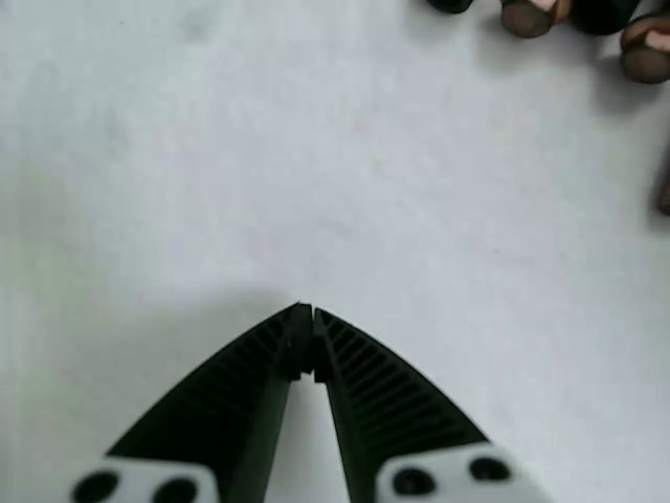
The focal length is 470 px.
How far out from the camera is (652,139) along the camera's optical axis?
0.139m

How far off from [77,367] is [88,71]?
94 millimetres

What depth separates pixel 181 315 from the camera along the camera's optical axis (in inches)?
5.64

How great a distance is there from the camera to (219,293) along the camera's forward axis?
143 millimetres

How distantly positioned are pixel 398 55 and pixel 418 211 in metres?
0.050

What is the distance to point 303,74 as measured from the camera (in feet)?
0.490

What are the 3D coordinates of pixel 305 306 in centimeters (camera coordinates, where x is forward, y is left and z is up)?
(13.1, 0.8, -1.5)

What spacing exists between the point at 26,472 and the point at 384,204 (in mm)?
135

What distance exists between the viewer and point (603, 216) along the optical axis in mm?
138

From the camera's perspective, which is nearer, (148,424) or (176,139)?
(148,424)

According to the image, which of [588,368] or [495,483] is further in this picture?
[588,368]

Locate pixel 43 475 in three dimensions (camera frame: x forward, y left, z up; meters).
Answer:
(0.142, 0.088, -0.068)

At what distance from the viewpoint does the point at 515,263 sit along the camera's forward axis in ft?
0.454

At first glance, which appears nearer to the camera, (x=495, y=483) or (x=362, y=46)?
(x=495, y=483)

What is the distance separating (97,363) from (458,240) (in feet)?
0.376

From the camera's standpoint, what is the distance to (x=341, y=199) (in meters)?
0.144

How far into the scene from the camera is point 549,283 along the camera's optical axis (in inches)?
5.40

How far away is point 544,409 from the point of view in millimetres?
132

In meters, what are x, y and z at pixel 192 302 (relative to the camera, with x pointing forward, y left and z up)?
(0.144, 0.044, -0.016)

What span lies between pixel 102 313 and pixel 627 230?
0.158m

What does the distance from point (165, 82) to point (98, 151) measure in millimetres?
31
